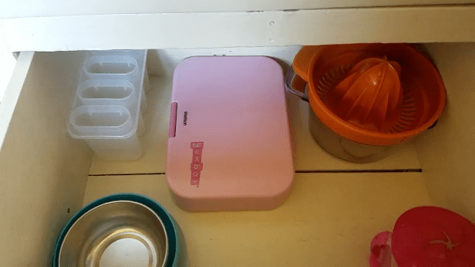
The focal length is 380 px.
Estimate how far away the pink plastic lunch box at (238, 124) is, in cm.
58.0
